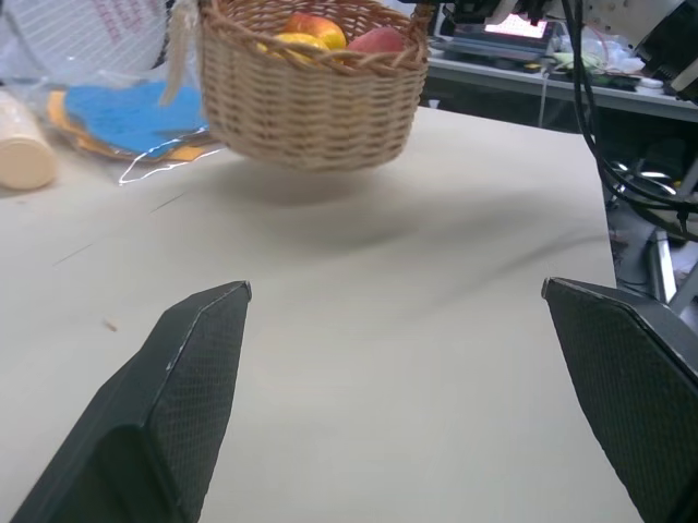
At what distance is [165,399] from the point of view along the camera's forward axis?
6.0 cm

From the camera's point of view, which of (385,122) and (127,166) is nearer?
(385,122)

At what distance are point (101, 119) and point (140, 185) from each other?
5.42 inches

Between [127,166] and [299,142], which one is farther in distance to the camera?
[127,166]

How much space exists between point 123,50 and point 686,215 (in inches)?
29.72

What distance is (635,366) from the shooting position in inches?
2.75

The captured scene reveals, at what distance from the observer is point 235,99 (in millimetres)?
323

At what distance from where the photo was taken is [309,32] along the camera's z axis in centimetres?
40.7

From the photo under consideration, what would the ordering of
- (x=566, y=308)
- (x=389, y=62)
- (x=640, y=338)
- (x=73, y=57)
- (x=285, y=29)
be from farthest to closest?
(x=73, y=57)
(x=285, y=29)
(x=389, y=62)
(x=566, y=308)
(x=640, y=338)

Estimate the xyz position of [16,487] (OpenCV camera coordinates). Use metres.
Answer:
(-0.139, 0.094, 0.179)

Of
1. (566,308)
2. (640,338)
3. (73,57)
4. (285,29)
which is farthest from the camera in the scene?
(73,57)

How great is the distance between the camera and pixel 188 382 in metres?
0.07

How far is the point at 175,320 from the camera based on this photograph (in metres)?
0.07

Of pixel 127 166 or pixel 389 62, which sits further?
pixel 127 166

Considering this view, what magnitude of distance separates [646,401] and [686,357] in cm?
1.0

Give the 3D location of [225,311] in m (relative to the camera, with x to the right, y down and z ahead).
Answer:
(-0.025, 0.010, 0.087)

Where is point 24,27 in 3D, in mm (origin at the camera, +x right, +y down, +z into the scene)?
(-409, -299, 538)

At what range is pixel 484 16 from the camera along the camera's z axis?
1.097 ft

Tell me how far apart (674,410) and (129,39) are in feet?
2.58

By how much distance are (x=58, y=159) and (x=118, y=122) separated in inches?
3.11

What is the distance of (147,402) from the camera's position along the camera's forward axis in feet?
0.19

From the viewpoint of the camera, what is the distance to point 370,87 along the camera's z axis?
310mm
